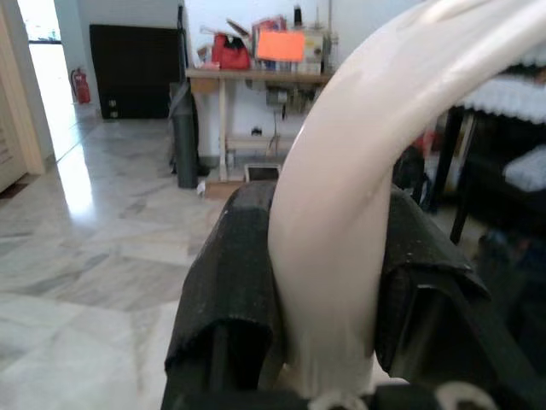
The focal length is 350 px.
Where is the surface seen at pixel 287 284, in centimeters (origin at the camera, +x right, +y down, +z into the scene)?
(0.2, 1.5, 6.2)

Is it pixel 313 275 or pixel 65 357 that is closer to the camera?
pixel 313 275

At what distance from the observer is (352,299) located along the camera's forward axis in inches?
2.46

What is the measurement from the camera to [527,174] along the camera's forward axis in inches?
47.96

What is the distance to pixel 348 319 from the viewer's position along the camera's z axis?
65 millimetres

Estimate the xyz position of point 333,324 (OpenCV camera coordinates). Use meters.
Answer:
(0.011, 0.023, 0.064)

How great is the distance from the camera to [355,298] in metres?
0.062

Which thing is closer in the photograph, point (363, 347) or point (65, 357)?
point (363, 347)

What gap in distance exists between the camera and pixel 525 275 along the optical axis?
997mm

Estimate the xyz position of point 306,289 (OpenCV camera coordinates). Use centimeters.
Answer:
(0.6, 1.6, 6.1)

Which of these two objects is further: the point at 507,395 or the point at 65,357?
the point at 65,357

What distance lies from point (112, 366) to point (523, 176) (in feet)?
4.839

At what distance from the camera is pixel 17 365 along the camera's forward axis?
3.124 feet

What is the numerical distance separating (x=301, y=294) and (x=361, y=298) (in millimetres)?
11

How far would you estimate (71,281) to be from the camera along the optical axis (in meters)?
1.268

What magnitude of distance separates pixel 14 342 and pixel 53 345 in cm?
11.4

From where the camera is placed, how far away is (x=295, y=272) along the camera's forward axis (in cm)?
6.0

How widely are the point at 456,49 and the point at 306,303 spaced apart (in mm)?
55

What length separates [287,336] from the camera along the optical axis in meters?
0.064

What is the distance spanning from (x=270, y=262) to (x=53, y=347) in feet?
3.979
